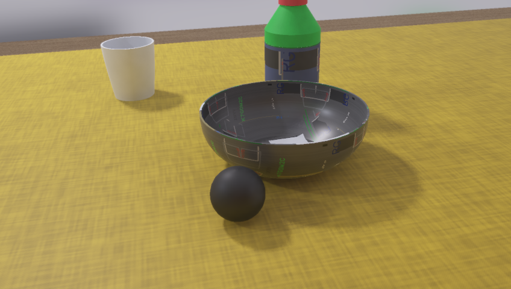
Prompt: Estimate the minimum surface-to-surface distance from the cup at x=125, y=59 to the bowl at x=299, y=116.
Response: 14.6 cm.

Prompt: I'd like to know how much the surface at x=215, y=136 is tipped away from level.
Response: 88°.

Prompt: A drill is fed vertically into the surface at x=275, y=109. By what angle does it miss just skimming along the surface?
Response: 37°.

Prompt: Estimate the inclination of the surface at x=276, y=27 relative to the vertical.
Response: 34°.

